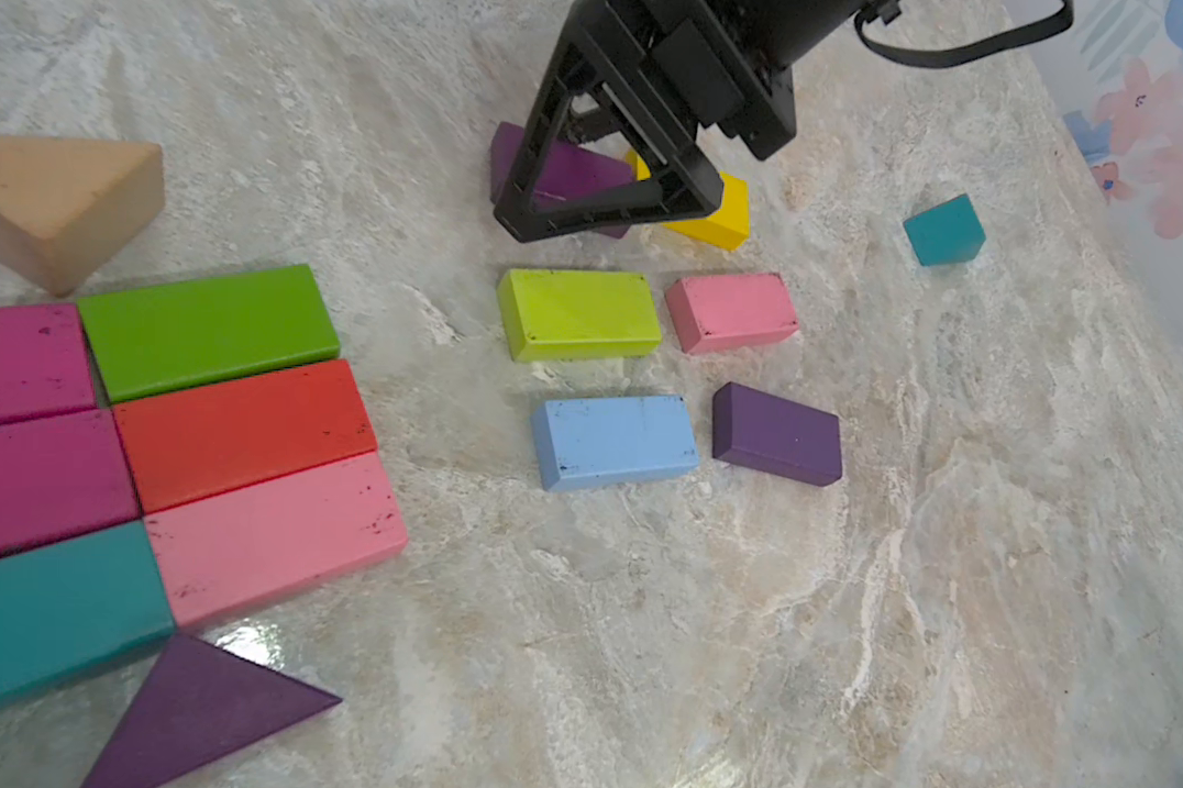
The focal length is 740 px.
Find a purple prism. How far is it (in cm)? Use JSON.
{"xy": [189, 728], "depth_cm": 16.8}
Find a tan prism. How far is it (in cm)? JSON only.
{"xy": [30, 199], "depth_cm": 18.8}
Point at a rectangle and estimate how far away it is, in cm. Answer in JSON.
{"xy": [108, 454], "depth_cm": 19.0}
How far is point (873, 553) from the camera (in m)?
0.341
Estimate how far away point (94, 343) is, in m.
0.196
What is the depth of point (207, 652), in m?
0.175
